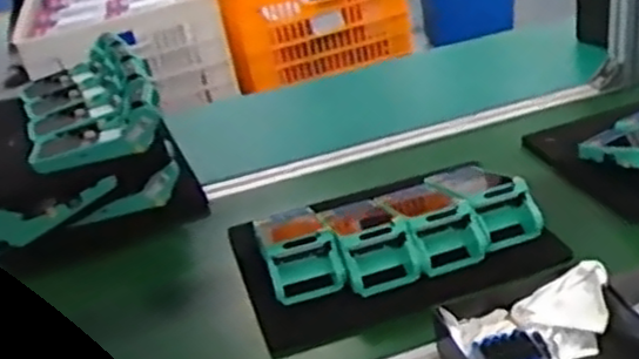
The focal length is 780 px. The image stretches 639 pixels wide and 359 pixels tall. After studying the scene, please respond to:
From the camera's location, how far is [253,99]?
53.72 inches

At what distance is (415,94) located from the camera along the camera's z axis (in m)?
1.431

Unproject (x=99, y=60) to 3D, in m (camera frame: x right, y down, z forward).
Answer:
(-0.321, -0.174, 1.169)

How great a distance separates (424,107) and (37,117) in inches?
26.37

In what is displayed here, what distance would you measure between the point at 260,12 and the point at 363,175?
2.890ft

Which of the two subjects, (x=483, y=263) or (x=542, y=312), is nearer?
(x=542, y=312)

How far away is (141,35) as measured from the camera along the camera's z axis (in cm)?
169.4

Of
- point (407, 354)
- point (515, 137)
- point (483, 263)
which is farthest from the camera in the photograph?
point (515, 137)

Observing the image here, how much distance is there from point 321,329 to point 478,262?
0.622 ft

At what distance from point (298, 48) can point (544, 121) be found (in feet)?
2.989

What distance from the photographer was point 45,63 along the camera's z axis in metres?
1.643

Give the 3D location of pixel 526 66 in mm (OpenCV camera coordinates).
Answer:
(379, -207, 1415)

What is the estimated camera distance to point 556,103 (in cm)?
121.3

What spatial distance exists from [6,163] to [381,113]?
0.669 meters

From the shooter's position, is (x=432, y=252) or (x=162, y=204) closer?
(x=432, y=252)

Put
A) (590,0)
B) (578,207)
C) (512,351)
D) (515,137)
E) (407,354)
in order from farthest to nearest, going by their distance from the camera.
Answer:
1. (590,0)
2. (515,137)
3. (578,207)
4. (407,354)
5. (512,351)

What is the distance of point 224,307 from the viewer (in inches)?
33.44

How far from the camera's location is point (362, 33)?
6.572 ft

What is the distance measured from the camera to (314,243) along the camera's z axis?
33.21 inches

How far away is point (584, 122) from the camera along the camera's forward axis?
110.5 centimetres

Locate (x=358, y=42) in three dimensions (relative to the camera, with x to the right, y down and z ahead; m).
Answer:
(0.101, -0.351, 2.012)

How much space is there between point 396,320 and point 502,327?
0.124 metres

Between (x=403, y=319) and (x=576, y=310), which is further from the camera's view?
(x=403, y=319)
